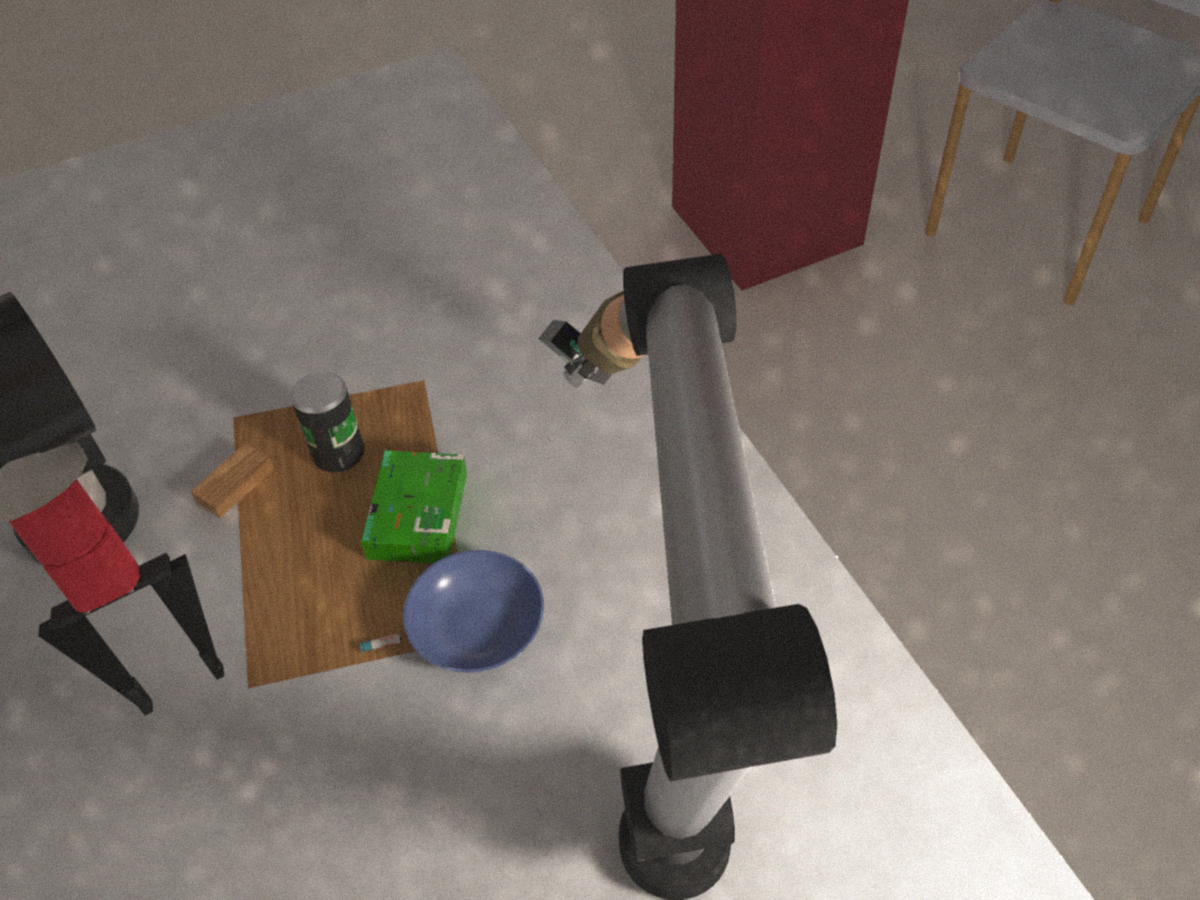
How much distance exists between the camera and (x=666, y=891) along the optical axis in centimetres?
111.2

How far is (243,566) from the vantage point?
1.39 m

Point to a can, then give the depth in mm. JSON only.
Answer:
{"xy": [328, 421], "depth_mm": 1395}

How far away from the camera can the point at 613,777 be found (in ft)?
3.98

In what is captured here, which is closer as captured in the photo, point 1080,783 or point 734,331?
point 734,331

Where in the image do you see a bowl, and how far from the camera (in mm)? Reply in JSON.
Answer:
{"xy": [473, 611], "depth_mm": 1337}

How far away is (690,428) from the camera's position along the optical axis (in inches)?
33.39

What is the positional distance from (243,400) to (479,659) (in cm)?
51.7

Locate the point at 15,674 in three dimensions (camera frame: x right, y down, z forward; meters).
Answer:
(-0.647, 0.249, 1.311)

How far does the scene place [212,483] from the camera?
1.44 m

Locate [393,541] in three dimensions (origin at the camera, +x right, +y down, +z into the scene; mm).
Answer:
(-237, 105, 1360)

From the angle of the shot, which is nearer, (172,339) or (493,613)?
(493,613)

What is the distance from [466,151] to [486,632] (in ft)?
2.88

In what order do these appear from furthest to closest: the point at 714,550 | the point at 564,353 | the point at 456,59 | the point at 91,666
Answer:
the point at 456,59 → the point at 564,353 → the point at 91,666 → the point at 714,550

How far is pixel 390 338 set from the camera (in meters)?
1.62

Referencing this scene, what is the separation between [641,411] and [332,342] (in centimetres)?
44.0

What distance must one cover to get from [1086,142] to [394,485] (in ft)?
8.21

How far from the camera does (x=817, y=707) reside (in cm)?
62.3

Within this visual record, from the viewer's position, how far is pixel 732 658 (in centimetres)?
62.8
